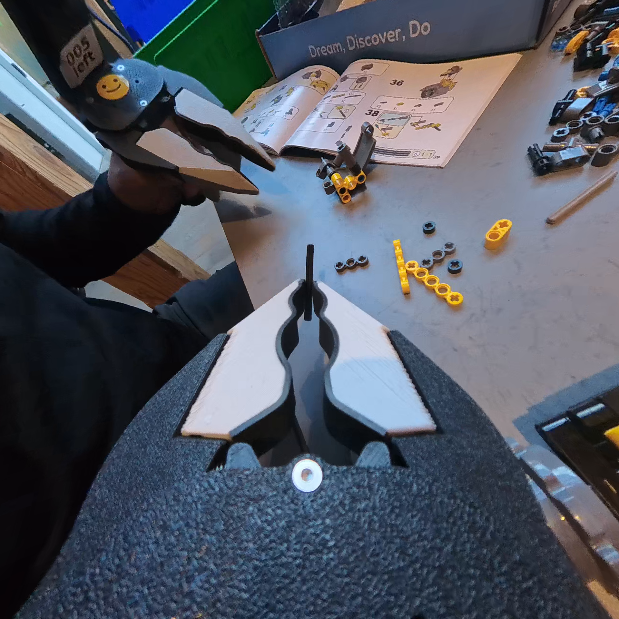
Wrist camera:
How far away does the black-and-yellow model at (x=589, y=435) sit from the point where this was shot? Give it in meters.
0.080 meters
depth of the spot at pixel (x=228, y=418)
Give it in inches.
2.6 inches
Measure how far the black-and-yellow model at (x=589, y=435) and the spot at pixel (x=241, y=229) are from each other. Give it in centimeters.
26.3 centimeters
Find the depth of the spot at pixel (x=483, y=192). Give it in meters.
0.164 meters
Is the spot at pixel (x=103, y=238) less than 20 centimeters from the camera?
no
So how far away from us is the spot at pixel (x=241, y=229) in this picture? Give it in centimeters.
25.8 centimeters
